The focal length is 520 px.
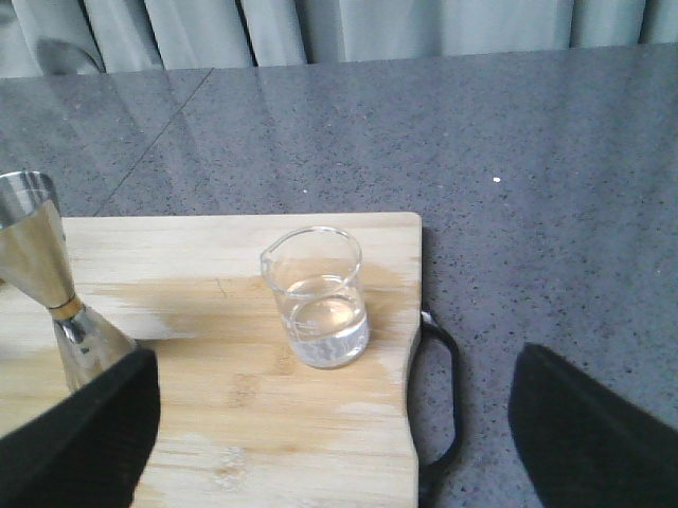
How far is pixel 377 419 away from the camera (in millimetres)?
246

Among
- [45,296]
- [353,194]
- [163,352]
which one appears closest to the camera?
[45,296]

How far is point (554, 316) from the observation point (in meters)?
0.300

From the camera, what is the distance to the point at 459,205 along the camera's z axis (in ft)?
1.276

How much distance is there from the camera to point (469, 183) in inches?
16.07

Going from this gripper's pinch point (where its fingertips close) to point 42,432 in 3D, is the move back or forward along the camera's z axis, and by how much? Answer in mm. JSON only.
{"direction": "back", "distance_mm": 37}

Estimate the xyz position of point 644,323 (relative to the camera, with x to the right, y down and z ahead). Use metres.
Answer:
(0.167, 0.044, 0.289)

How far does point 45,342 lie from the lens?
0.308m

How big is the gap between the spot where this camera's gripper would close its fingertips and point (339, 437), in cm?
13.8

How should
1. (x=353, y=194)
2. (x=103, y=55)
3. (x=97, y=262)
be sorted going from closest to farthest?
(x=97, y=262) < (x=353, y=194) < (x=103, y=55)

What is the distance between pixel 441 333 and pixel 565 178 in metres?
0.187

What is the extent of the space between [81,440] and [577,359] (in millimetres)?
257

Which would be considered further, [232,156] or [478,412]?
[232,156]

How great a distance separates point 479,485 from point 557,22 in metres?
0.499

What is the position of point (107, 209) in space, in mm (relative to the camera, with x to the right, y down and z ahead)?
(-200, -29, 443)

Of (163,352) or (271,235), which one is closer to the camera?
(163,352)

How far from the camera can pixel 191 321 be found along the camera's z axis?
31.0 centimetres

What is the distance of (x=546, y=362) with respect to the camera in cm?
10.5

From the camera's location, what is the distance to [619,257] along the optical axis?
1.078 ft

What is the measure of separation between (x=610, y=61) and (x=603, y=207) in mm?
249

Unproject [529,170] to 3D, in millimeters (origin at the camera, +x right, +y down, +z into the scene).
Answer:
(147, -57, 412)

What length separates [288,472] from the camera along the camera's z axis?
232 mm

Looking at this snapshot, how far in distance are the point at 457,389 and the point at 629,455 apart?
0.641 feet

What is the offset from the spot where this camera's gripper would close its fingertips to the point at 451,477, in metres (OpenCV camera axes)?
(0.049, 0.075, 0.120)

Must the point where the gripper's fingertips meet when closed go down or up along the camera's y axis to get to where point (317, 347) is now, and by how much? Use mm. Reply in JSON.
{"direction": "down", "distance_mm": 21}

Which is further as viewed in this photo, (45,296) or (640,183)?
(640,183)

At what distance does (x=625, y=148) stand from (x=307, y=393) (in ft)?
1.072
